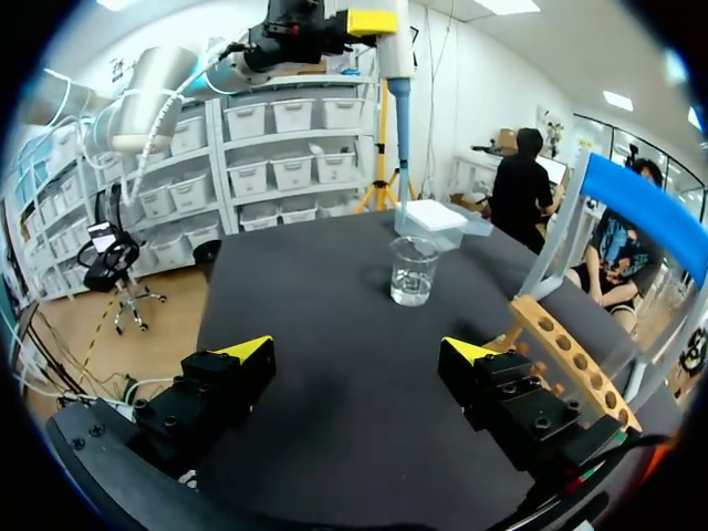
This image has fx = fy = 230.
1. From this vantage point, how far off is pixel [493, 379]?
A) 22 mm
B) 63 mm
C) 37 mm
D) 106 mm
B
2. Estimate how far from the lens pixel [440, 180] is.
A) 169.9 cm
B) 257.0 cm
B
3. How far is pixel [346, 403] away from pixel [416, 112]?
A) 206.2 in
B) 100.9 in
B
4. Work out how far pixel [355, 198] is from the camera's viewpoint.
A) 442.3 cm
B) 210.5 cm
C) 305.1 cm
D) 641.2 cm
B
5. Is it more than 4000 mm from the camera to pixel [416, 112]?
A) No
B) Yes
A
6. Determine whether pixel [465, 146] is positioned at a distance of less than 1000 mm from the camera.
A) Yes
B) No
B
